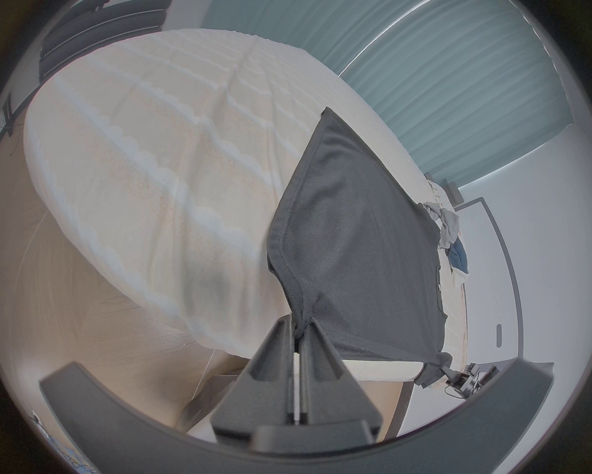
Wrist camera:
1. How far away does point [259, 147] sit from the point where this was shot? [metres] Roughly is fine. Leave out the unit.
0.17
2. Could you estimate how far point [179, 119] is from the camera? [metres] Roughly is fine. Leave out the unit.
0.12
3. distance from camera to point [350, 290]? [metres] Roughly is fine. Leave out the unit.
0.16
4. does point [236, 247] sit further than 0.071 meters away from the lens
Yes
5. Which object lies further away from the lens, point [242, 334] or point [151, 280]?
point [242, 334]
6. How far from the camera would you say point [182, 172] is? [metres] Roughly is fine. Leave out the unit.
0.11
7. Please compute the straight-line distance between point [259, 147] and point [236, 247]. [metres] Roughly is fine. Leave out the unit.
0.12
